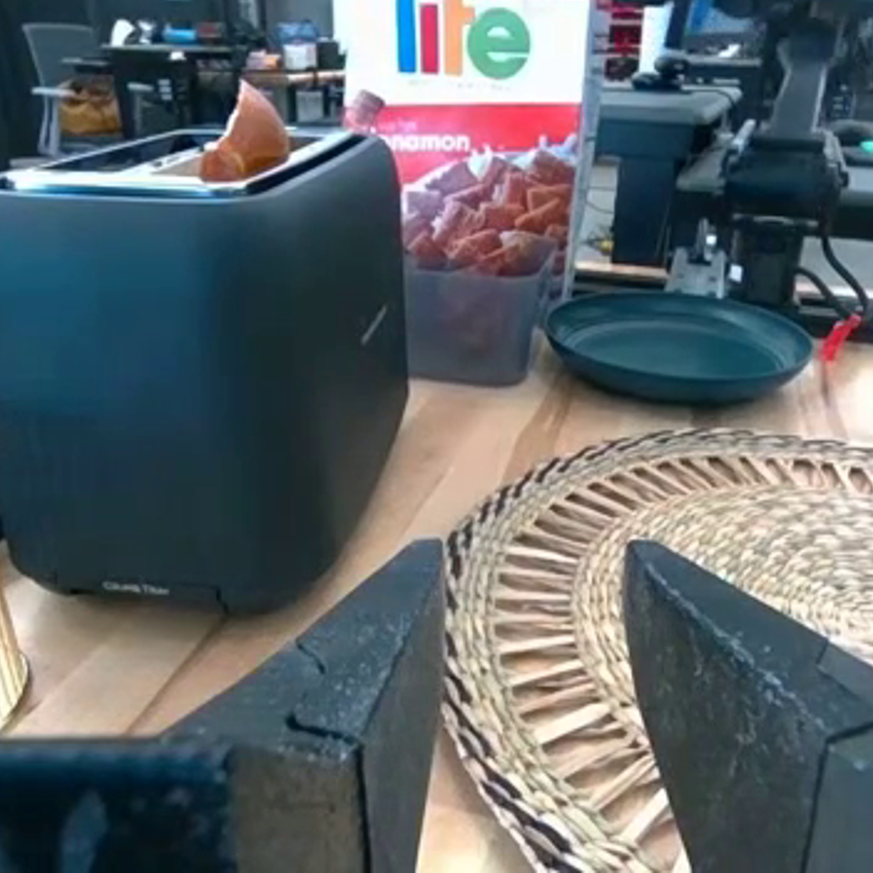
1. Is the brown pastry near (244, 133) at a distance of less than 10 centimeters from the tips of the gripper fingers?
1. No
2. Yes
1. No
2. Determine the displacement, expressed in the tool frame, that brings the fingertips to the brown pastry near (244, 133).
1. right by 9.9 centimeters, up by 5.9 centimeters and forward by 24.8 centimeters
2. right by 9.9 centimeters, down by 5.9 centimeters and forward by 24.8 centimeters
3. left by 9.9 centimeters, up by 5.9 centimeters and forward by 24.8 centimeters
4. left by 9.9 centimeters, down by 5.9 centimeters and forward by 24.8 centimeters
3. left by 9.9 centimeters, up by 5.9 centimeters and forward by 24.8 centimeters
